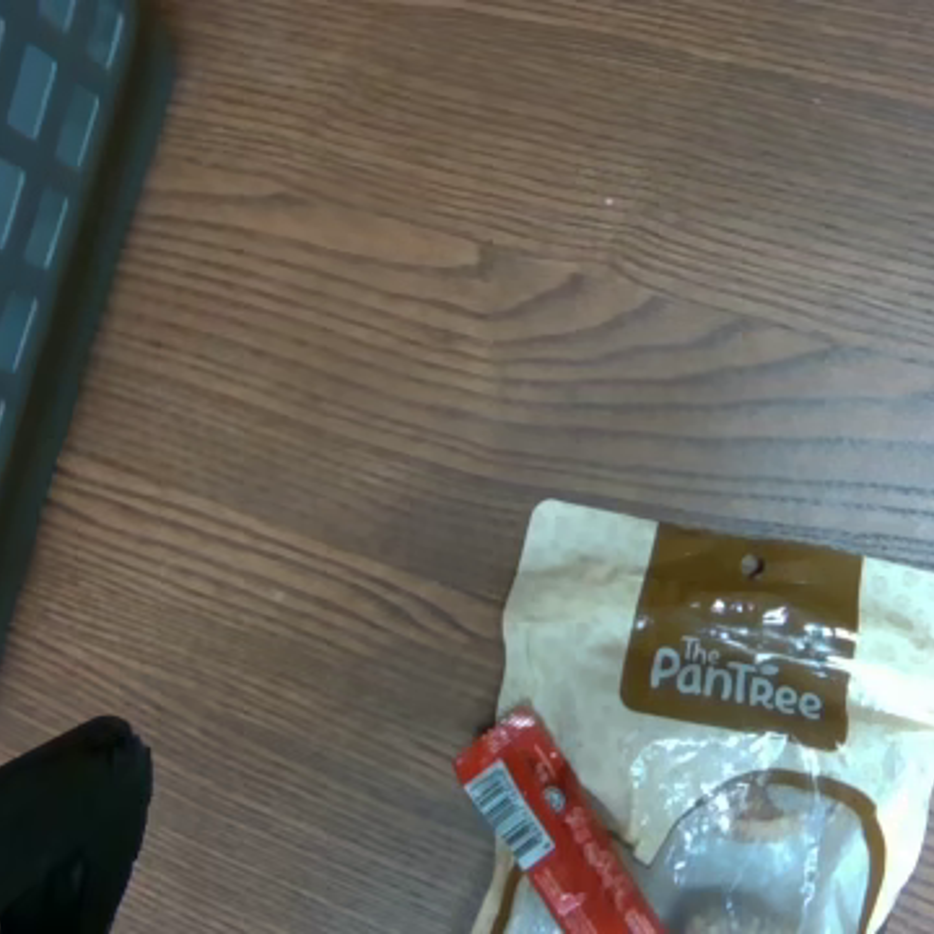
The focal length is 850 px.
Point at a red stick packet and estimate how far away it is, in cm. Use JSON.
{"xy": [514, 774], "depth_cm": 27.8}
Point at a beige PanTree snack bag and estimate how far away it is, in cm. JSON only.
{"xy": [745, 673], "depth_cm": 27.5}
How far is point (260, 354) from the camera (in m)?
0.323
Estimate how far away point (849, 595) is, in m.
0.280
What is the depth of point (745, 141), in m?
0.304
